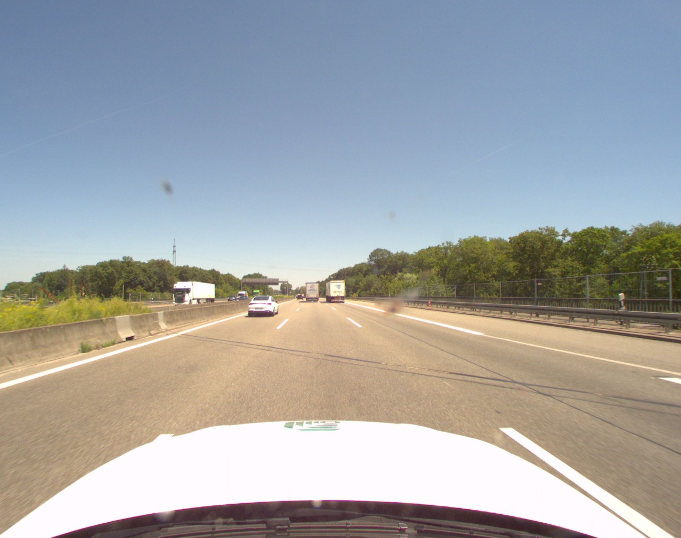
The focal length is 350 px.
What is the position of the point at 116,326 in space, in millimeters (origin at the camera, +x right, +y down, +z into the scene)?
(-7690, 1944, 11073)

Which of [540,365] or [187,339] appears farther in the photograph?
[187,339]

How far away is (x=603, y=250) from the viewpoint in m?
78.7

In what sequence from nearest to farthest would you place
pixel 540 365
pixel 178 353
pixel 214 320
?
pixel 540 365 → pixel 178 353 → pixel 214 320

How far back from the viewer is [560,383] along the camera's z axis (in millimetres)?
6036

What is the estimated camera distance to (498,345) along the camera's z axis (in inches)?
415

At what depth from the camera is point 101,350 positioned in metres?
9.79

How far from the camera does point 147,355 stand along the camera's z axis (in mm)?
8924

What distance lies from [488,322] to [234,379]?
1548cm

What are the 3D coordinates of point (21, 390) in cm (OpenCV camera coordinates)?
(-565, 211, 550)

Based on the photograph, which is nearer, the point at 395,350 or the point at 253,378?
the point at 253,378

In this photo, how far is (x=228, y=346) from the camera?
10.6m

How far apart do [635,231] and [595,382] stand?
103354mm

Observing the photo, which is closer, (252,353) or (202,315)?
(252,353)

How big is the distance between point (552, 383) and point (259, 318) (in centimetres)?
2028

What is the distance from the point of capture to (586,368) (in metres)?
7.35

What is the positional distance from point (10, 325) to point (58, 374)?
7.32ft

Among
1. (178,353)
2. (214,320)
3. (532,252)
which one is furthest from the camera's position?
(532,252)

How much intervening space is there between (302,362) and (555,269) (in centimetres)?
8542

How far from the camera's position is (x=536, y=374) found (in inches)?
264

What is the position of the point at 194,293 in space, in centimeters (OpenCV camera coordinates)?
(-2510, 414, 5697)

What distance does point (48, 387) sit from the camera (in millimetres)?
5718

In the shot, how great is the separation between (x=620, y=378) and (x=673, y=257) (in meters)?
49.5
